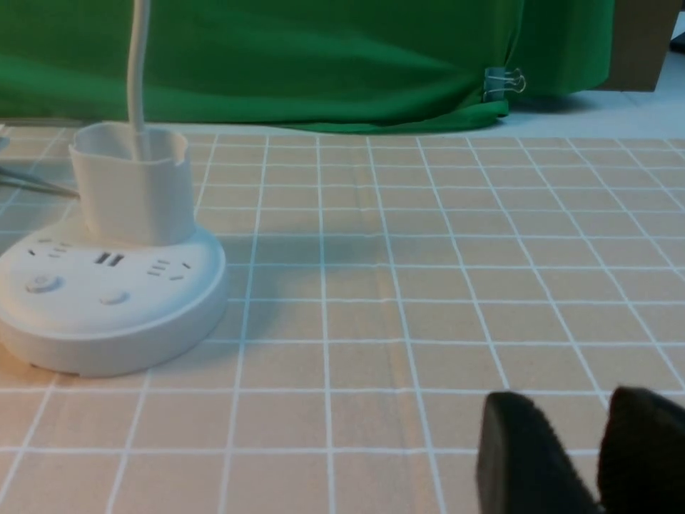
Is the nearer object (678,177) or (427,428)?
(427,428)

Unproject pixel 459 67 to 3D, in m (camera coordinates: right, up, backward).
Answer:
(0.113, 0.182, -0.631)

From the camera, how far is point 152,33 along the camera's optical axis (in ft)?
1.957

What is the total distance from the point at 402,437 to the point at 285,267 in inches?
6.22

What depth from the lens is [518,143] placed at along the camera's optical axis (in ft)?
2.053

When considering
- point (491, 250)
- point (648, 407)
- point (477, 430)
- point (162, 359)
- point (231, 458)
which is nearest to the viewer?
point (648, 407)

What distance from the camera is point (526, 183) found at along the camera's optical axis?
0.554m

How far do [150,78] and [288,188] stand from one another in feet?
0.666

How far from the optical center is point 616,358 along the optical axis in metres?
0.375

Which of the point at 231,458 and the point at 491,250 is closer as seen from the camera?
the point at 231,458

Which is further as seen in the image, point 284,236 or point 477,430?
point 284,236

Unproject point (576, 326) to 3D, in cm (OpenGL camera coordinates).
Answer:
(14.1, -4.2, -39.7)

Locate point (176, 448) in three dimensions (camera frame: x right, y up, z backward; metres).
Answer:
(-0.079, -0.091, -0.305)

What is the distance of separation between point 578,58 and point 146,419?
0.543 m

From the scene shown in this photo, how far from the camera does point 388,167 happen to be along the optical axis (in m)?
0.573

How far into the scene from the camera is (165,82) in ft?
2.041

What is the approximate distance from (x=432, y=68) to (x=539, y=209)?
0.193 m

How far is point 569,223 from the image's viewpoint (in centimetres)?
50.2

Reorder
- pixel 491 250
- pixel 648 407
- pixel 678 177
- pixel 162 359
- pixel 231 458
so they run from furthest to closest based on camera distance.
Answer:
pixel 678 177 > pixel 491 250 > pixel 162 359 > pixel 231 458 > pixel 648 407

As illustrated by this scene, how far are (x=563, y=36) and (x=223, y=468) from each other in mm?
538

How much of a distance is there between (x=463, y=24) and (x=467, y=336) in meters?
0.350

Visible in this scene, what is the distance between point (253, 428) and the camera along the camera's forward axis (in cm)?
31.7

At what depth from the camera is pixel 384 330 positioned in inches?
15.13
